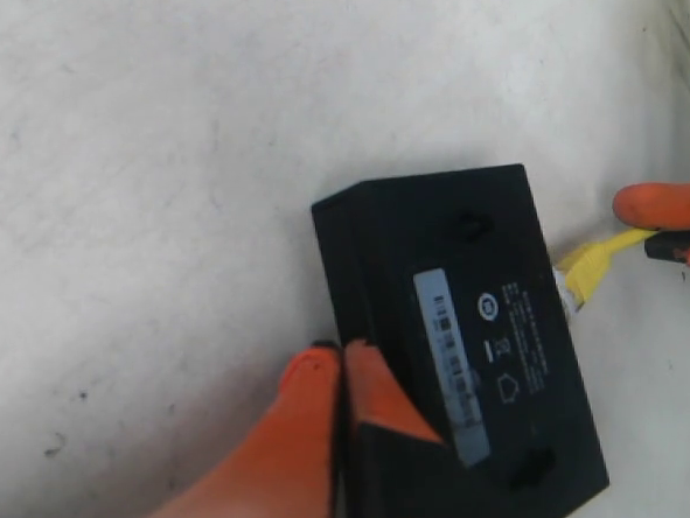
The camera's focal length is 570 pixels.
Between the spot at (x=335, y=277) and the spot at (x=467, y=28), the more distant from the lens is the spot at (x=467, y=28).
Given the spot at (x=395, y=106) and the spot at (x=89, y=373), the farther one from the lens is the spot at (x=395, y=106).
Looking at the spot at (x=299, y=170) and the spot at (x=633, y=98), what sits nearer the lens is the spot at (x=299, y=170).
